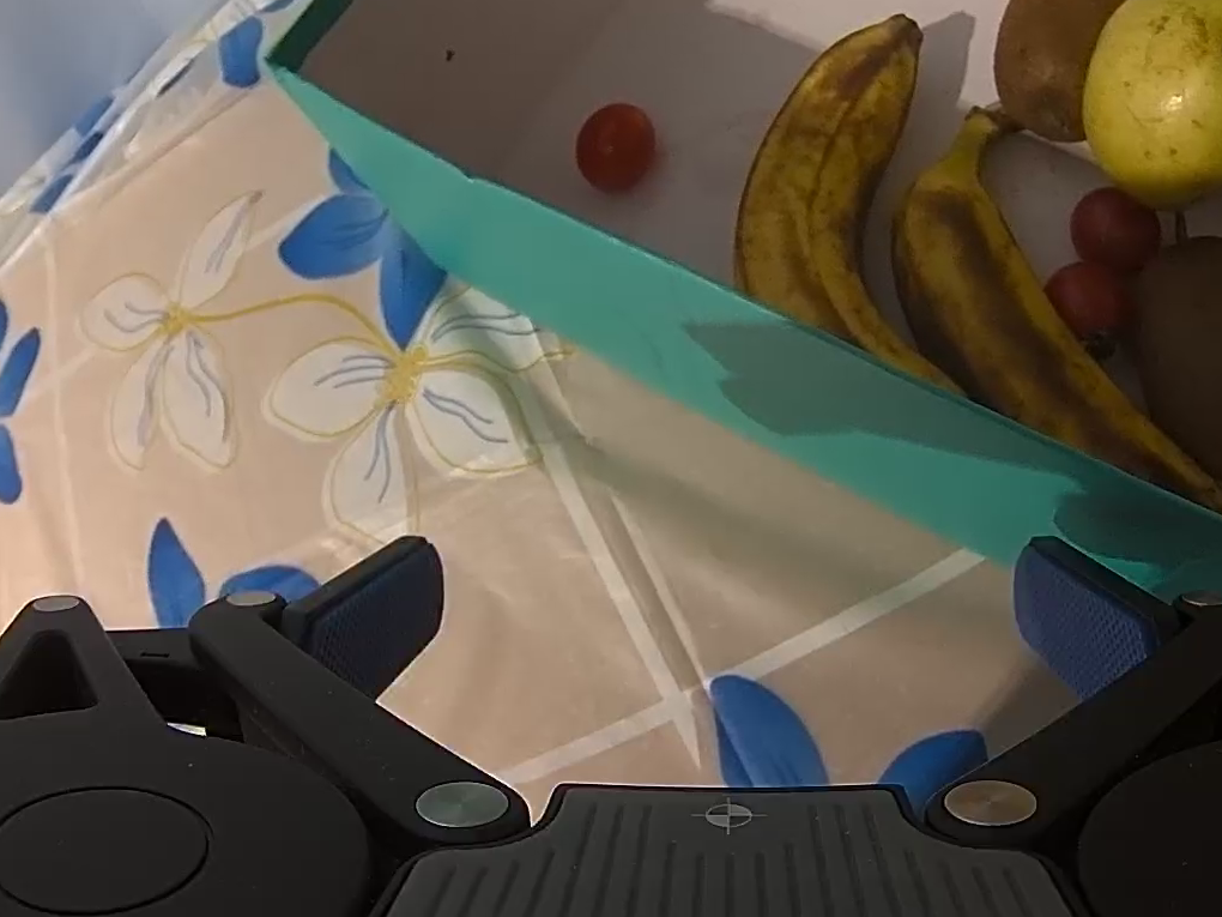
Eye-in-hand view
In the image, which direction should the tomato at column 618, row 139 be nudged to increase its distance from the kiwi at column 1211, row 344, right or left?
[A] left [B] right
[A] left

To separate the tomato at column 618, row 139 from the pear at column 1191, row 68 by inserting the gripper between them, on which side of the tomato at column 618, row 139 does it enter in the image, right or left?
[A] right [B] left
[A] right

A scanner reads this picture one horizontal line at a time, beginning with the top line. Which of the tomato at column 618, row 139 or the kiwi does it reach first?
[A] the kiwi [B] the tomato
[B] the tomato

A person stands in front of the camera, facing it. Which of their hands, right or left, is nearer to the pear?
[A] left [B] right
[A] left

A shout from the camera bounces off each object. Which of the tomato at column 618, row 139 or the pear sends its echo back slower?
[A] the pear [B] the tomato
[B] the tomato

